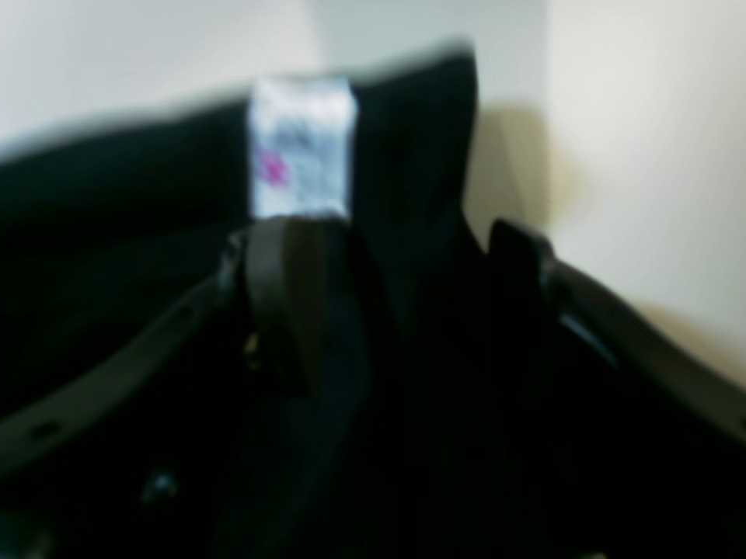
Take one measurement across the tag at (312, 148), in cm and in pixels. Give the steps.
Actual size ≈ 3.2 cm
Edges: (250, 147), (351, 149)
Size in the image = √((351 − 250)² + (149 − 147)²) = 101 px
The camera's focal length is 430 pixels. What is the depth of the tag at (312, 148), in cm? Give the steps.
Depth = focal length × actual size ÷ size in the image = 430 × 3.2 ÷ 101 = 13.6 cm
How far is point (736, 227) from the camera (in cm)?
18.4
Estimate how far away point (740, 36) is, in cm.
20.7
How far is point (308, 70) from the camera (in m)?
0.184
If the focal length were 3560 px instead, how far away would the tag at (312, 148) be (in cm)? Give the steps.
Depth = focal length × actual size ÷ size in the image = 3560 × 3.2 ÷ 101 = 112.8 cm
